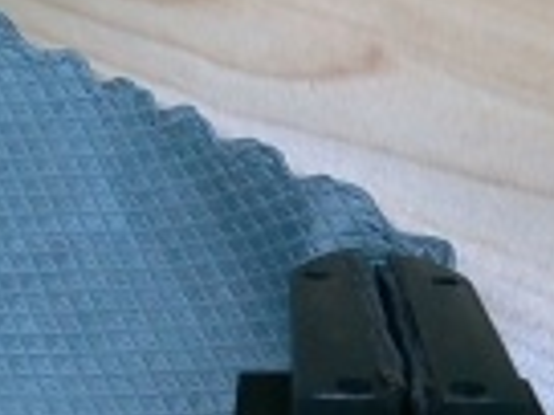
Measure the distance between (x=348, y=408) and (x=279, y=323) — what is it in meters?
0.037

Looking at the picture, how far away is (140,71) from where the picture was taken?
0.153 m

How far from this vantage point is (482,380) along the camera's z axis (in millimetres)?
76

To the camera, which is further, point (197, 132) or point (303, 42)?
point (303, 42)

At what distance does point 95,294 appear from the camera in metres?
0.116

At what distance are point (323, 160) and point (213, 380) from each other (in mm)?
46

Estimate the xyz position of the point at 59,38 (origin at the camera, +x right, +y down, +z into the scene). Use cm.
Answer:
(-3.8, -2.9, 15.9)

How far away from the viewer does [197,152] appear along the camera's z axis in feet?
0.409

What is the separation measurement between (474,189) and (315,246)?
36 millimetres

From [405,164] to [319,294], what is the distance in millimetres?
52

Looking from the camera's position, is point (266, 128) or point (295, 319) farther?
point (266, 128)

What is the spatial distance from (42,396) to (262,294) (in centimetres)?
3.0

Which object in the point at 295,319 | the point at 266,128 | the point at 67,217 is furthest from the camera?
the point at 266,128

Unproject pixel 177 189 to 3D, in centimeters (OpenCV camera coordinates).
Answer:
(-1.4, -0.2, 12.3)

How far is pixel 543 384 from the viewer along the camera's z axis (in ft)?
0.388

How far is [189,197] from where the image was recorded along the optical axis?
4.81 inches

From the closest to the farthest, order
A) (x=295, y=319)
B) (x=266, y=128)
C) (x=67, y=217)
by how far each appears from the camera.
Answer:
(x=295, y=319) < (x=67, y=217) < (x=266, y=128)

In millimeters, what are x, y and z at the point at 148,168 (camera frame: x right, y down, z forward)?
(-18, -5, 126)

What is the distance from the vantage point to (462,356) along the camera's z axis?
3.15 inches

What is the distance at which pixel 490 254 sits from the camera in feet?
0.424

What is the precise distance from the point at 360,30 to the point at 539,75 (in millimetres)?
31

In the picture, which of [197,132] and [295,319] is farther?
[197,132]

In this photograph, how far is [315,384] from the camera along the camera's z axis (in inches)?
2.96
